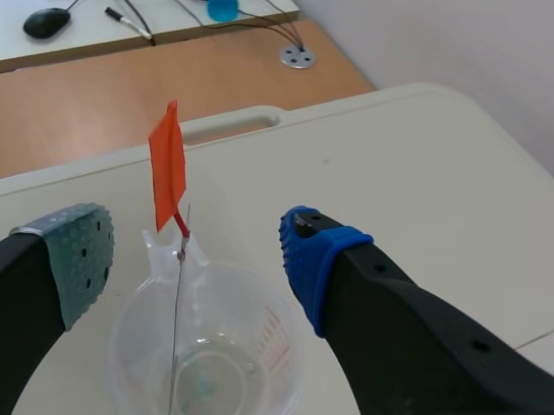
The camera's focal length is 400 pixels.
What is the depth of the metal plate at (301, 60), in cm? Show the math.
Actual size ≈ 7.4 cm
Edge pixels: (279, 52), (315, 61)
Size in the image = √((315 − 279)² + (61 − 52)²) = 37 px
Distance = focal length × actual size / size in the image = 400 × 7.4 / 37 = 80.0 cm
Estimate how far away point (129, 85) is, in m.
0.73
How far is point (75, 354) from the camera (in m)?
0.27
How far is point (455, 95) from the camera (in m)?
0.43
